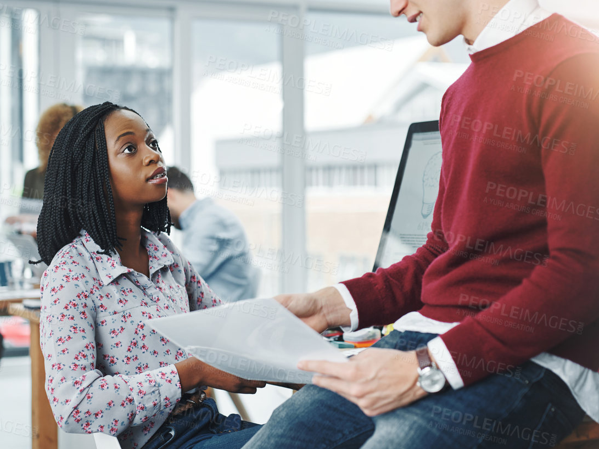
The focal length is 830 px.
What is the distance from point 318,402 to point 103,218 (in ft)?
2.50

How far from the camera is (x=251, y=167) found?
5.84 m

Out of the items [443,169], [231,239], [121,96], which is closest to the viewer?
[443,169]

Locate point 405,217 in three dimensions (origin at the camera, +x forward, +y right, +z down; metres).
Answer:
(2.11, 0.26, -0.02)

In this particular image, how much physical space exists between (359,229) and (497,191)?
513 centimetres

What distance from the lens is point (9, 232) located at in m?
3.91

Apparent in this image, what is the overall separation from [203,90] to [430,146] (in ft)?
12.3

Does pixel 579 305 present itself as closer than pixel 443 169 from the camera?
Yes

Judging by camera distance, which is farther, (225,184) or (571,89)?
(225,184)

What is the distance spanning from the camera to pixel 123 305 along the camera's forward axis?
169cm

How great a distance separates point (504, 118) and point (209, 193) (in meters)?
4.73

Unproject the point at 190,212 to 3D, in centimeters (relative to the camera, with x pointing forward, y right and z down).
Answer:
(367, -49, -5)

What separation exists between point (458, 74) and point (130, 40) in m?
2.46

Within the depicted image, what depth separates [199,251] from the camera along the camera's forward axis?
3563 millimetres

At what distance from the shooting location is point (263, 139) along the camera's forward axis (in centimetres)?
586

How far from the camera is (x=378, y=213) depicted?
20.3ft

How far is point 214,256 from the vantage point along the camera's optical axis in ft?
11.7

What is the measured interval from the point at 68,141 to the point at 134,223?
0.77ft

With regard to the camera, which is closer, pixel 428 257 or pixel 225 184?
pixel 428 257

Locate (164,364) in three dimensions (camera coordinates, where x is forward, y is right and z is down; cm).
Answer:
(171, -28, 29)

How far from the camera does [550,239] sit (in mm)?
975

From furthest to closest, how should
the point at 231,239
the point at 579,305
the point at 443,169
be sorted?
1. the point at 231,239
2. the point at 443,169
3. the point at 579,305

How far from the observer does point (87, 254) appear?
170cm
